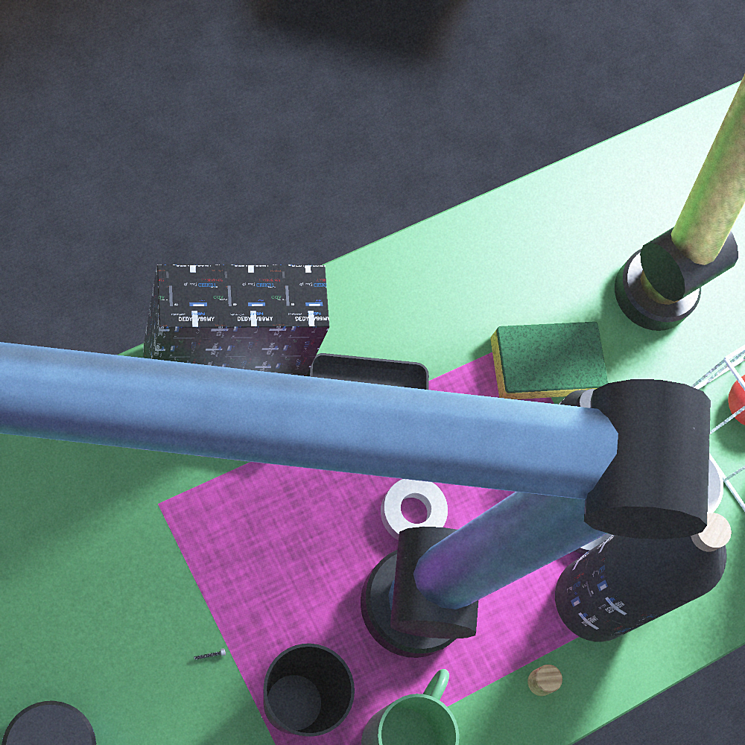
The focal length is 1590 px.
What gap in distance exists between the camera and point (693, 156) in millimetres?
1824

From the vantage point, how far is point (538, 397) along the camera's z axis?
1.685 metres

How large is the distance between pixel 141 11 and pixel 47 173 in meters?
0.351

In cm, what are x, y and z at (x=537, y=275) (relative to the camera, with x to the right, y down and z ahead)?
(18.0, -10.6, 173.7)

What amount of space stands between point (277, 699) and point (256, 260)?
1.226 meters

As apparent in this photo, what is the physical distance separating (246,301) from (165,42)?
143.6 cm

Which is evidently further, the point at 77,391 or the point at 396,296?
the point at 396,296

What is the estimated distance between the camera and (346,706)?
1453 mm

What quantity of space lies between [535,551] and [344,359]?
472 mm

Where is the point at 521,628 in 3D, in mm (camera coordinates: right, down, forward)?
(151, 258, 1605)

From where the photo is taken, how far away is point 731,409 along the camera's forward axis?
67.03 inches

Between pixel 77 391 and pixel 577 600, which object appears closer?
pixel 77 391

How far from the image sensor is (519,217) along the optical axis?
1.755m

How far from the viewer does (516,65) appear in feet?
9.399

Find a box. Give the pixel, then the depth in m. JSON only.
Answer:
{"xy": [238, 316], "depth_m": 1.417}

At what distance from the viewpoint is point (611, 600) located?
4.876ft

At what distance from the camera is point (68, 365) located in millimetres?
1060

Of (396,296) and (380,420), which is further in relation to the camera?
(396,296)
